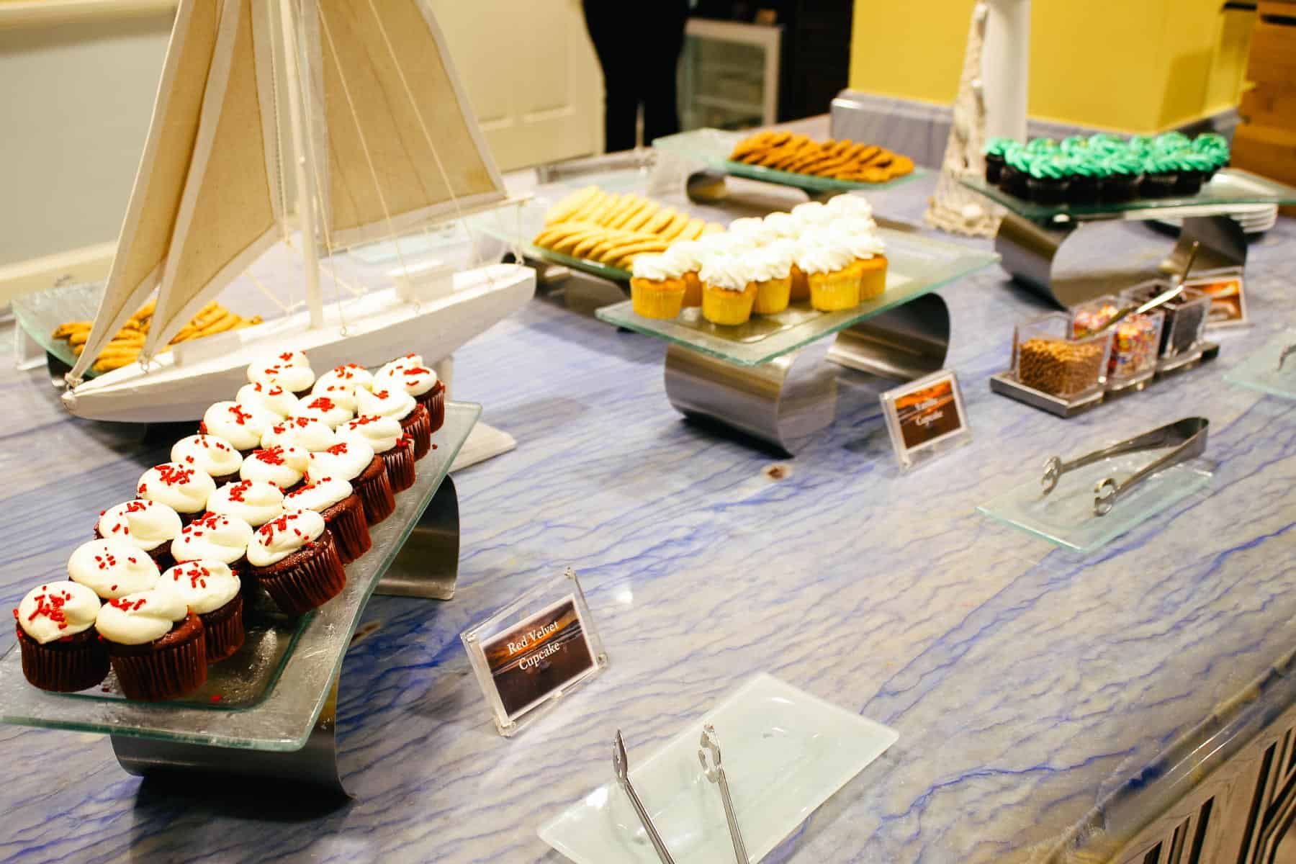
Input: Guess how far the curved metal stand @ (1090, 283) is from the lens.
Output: 2.56 metres, roughly.
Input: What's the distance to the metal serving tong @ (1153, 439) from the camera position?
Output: Around 1.98 metres.
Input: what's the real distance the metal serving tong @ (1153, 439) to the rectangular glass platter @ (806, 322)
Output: Roughly 0.41 metres.
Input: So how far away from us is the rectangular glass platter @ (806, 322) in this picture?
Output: Around 1.98 metres.
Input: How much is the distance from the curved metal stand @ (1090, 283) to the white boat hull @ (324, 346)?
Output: About 1.22 metres.
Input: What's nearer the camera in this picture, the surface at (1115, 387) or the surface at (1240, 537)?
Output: The closer one is the surface at (1240, 537).
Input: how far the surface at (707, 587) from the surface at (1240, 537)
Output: Roughly 0.57 metres.
